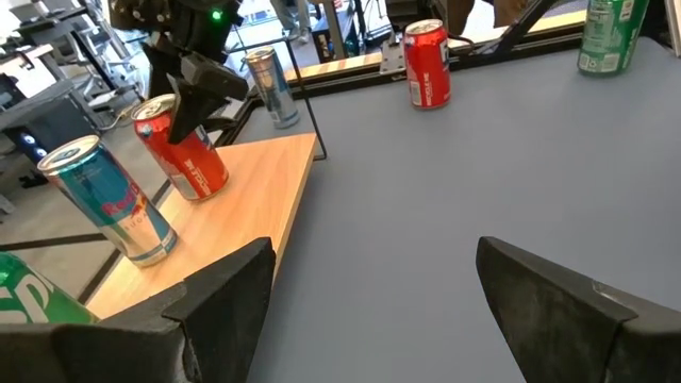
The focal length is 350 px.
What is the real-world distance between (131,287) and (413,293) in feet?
0.93

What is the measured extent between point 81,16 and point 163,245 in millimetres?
4305

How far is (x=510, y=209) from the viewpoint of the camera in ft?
1.22

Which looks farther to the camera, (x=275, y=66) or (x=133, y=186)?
(x=275, y=66)

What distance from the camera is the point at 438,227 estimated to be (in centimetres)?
37.8

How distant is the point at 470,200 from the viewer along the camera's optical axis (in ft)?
1.30

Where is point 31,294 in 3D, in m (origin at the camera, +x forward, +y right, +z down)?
(0.237, -0.217, 0.069)

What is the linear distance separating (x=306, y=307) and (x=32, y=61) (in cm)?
403.6

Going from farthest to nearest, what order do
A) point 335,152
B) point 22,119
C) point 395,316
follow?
point 22,119 → point 335,152 → point 395,316

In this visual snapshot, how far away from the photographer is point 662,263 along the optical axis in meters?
0.29

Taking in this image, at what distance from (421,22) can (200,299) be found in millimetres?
581

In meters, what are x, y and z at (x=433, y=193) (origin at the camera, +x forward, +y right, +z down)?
(0.422, 0.110, -0.002)

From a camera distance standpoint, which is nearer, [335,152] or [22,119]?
[335,152]

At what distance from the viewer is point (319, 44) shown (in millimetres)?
2906

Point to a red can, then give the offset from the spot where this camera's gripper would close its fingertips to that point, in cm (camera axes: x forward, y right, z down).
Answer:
(183, 149), offset (28.5, -19.4, -7.1)

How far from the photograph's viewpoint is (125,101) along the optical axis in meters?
3.79

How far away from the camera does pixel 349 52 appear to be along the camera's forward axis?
273.5 centimetres

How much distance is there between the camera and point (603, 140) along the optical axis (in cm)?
41.6
